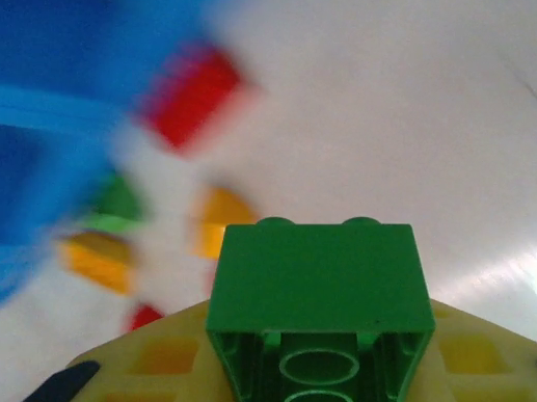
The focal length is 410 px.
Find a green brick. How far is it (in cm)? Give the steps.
Pixel: (320, 322)
Opposite edges: (209, 314), (432, 314)
Apparent size = 432 - 209 = 223 px
True size ~ 2.9 cm
Distance = focal length * true size / apparent size = 410 * 2.9 / 223 = 5.3 cm
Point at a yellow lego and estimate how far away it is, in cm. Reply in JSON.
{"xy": [101, 257], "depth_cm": 30.3}
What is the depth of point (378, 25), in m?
0.186
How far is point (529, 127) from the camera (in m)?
0.176
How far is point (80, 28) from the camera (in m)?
0.200
